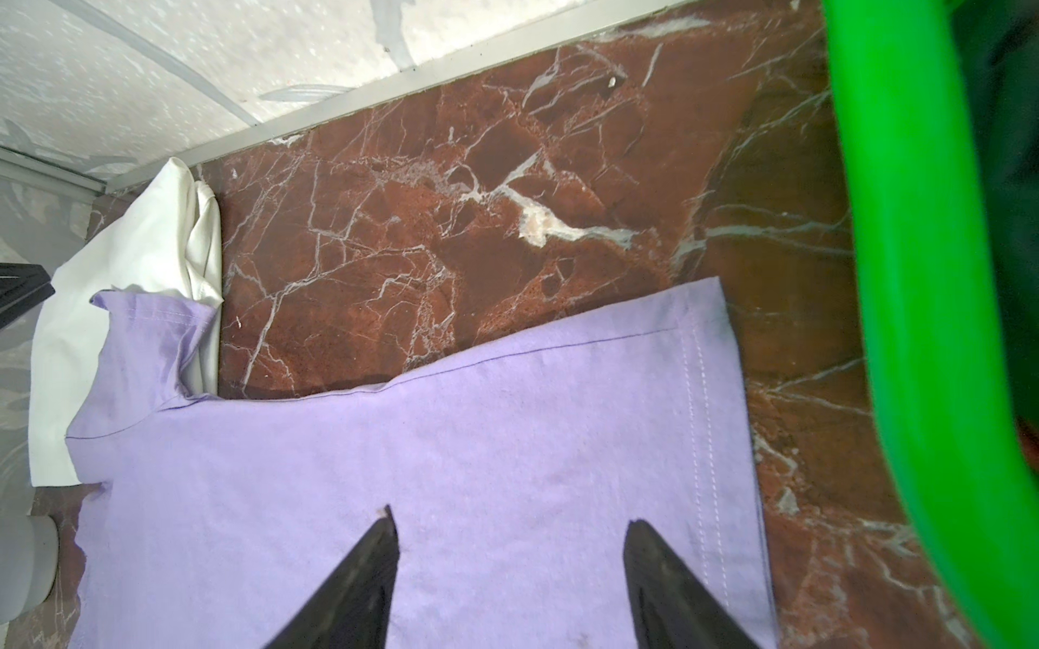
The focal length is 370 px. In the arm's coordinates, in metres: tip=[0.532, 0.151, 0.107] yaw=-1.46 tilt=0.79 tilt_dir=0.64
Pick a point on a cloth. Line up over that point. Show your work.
Cloth: at (575, 429)
Spot straight below the gripper: (588, 473)
Offset right in the image: about -0.006 m
Offset up in the image: about 0.020 m
Image right, in the arm's axes = (cos(yaw), sin(yaw)) = (cos(-1.46), sin(-1.46)) = (0.111, -0.994)
Image up, in the arm's axes = (-sin(yaw), cos(yaw)) = (0.994, 0.111)
Move = offset right * image right + offset up * image up = -0.006 * (0.111, -0.994) + 0.020 * (0.994, 0.111) = (0.019, 0.008) m
Target = tip + move = (0.532, 0.151) + (0.019, 0.008) = (0.551, 0.159) m
Distance to move = sqrt(0.019^2 + 0.008^2) = 0.021 m
Lined up before the move (within 0.02 m)? 0.021 >= 0.02, so no
